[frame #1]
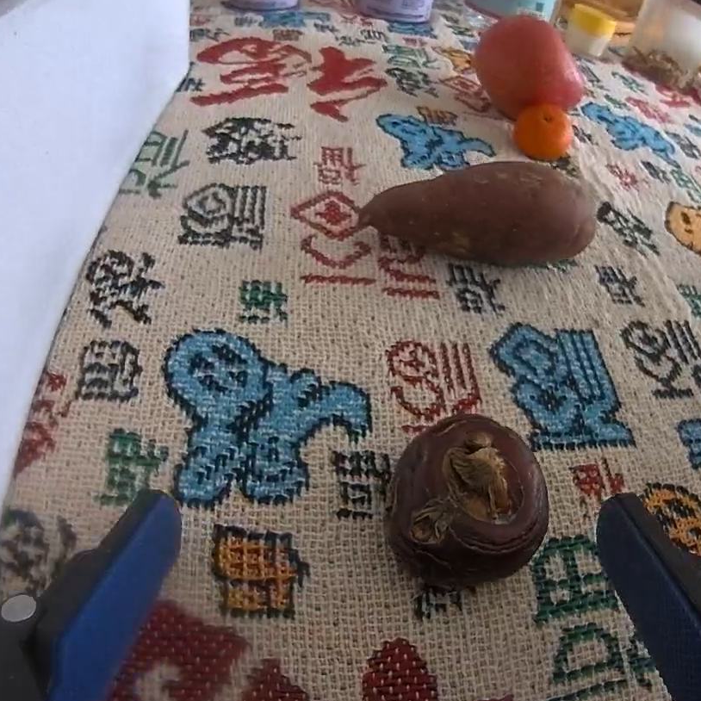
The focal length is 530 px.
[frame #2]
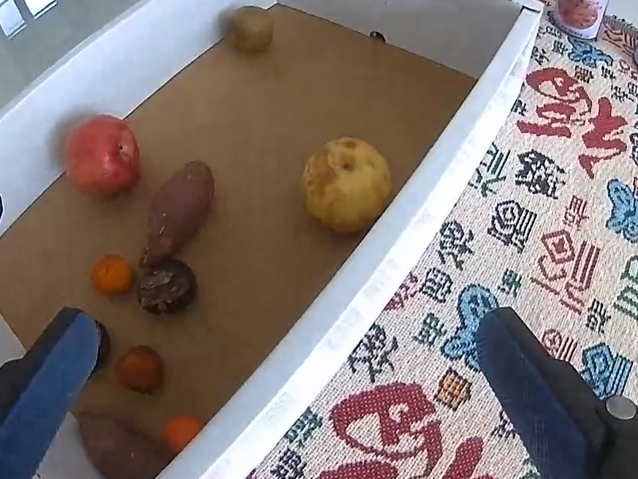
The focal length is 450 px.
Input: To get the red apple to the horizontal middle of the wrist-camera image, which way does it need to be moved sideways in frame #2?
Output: Right.
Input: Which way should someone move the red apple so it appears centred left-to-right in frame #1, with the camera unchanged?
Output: Left.
